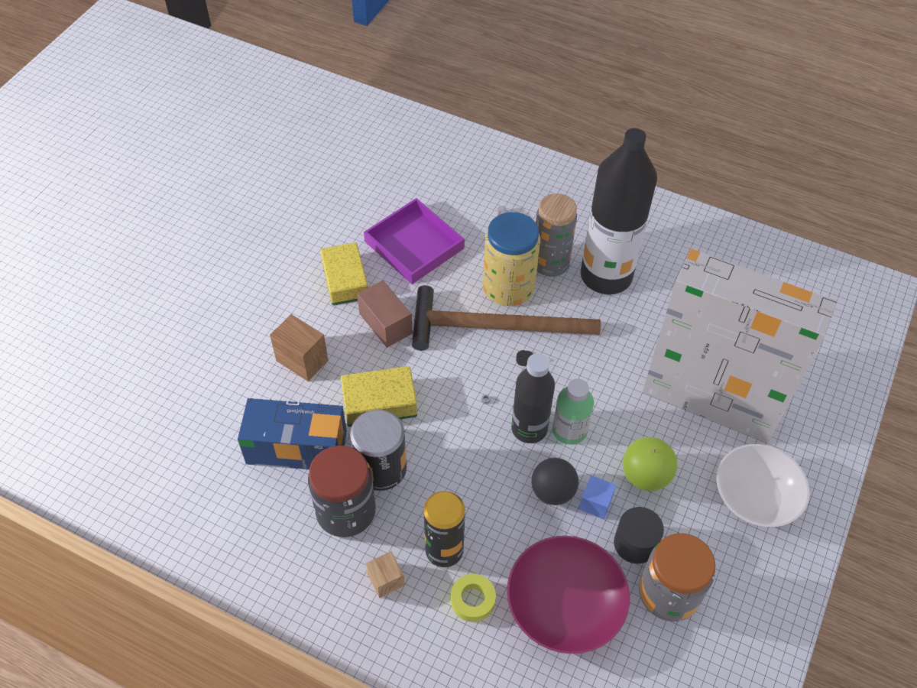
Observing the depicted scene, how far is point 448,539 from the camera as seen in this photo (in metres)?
1.31

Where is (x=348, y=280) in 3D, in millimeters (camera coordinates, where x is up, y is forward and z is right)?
(102, 1625, -176)

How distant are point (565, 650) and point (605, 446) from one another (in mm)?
329

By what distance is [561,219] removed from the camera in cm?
156.5

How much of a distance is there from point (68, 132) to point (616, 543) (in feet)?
4.05

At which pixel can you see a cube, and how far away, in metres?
(385,574), 1.342 metres

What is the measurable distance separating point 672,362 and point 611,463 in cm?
17.1

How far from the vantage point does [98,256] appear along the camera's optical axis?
5.561ft

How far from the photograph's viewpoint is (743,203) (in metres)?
2.86

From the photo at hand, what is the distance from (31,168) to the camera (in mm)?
1808

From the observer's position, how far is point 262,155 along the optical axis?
6.014 feet

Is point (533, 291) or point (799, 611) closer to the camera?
point (799, 611)

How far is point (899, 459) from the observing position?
239.9 cm

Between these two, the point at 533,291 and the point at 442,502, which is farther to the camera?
the point at 533,291

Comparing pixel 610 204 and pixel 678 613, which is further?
pixel 610 204

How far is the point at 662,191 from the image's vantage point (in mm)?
1793

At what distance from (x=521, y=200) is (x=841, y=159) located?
5.203 ft

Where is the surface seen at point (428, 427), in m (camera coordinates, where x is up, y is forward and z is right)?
(-0.125, 1.514, -0.045)
